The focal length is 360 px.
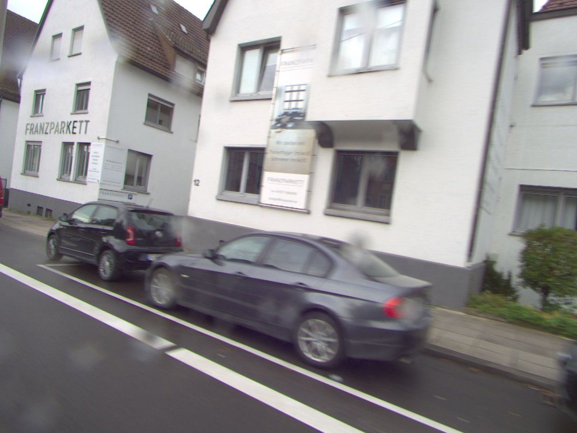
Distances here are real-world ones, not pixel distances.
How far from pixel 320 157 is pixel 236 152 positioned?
10.6ft

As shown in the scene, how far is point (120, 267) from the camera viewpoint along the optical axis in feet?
21.8

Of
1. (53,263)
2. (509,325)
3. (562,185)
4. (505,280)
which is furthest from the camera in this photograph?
(562,185)

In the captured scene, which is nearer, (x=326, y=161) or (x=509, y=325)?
(x=509, y=325)

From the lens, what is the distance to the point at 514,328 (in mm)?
6632

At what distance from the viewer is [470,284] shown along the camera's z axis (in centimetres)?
735

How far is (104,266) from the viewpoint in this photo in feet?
22.6

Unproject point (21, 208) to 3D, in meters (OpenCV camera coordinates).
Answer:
(-15.18, -0.42, 20.41)

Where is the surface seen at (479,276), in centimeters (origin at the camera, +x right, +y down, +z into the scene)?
(467, 140, 860)

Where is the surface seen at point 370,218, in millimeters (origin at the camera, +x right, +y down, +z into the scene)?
(2007, 50, 8629)

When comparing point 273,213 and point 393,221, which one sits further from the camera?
point 273,213

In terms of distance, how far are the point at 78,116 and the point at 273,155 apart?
481 inches

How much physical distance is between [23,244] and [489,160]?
12.2m

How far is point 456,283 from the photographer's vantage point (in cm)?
746

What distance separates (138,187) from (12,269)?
11035mm

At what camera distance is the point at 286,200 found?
10.1 m

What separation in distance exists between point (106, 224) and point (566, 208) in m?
12.7

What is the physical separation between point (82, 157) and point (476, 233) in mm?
20287

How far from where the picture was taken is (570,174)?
34.5 feet

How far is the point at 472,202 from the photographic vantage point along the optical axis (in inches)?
295

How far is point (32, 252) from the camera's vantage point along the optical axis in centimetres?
905

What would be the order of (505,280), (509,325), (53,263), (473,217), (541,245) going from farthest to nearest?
(505,280) → (541,245) → (53,263) → (473,217) → (509,325)

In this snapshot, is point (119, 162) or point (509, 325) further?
point (119, 162)
